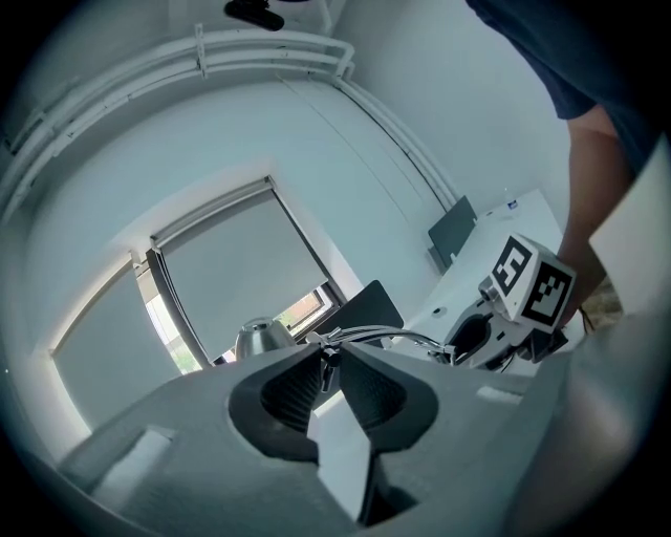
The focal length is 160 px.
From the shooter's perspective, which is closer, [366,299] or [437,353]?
[437,353]

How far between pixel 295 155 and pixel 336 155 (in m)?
0.248

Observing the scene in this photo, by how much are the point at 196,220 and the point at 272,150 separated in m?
0.536

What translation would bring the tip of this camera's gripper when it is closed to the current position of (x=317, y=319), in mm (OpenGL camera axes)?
(-116, -273, -838)

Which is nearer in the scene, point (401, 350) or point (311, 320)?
point (401, 350)

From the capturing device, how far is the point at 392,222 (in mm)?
836

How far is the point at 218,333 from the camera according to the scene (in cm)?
60.0

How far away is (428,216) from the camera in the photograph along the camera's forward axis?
98.7 cm

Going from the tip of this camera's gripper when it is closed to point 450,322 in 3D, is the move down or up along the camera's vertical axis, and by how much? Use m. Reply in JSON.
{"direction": "down", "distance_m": 0.148}

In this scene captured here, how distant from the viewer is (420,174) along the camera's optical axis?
110.2cm

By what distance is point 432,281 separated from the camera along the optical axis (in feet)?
2.783

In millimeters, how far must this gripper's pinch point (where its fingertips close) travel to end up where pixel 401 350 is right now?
544

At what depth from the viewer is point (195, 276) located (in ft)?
2.014

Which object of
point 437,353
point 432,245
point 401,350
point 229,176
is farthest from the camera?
point 432,245

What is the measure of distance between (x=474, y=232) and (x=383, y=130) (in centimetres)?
113.3

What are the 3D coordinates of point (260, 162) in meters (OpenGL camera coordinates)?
(-0.383, 0.543, -0.687)

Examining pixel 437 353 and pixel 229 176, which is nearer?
pixel 437 353

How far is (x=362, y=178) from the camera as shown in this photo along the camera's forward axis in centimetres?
84.3

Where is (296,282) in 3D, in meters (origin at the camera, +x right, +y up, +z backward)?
(-0.197, -0.081, -0.793)

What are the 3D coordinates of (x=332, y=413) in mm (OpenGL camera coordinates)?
(-6, -493, -417)

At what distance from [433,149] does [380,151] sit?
1.898ft

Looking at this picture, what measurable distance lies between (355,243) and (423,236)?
1.654ft

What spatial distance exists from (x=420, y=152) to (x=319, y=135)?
2.889 feet

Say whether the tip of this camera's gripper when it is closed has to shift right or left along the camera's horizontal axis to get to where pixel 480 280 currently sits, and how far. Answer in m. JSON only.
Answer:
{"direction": "right", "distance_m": 0.617}

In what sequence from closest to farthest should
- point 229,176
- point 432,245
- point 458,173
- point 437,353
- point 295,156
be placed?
1. point 437,353
2. point 229,176
3. point 295,156
4. point 432,245
5. point 458,173

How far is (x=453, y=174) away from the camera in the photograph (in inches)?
42.14

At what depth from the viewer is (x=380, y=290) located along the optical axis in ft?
1.972
